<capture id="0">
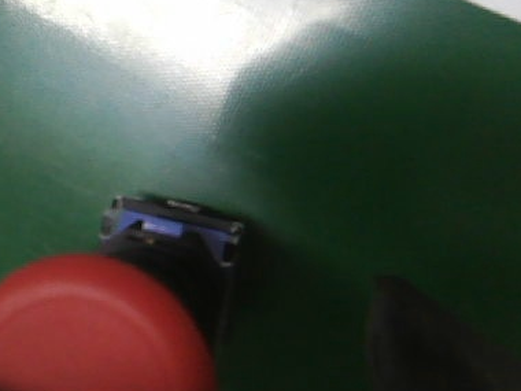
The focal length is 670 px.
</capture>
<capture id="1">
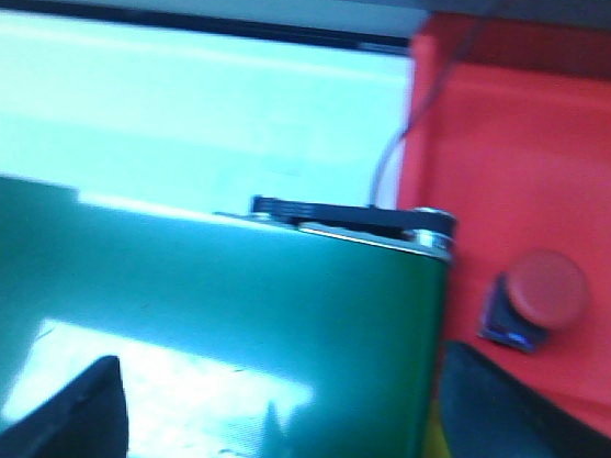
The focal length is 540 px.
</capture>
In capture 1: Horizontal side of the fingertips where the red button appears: right
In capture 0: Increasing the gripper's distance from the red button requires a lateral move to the right.
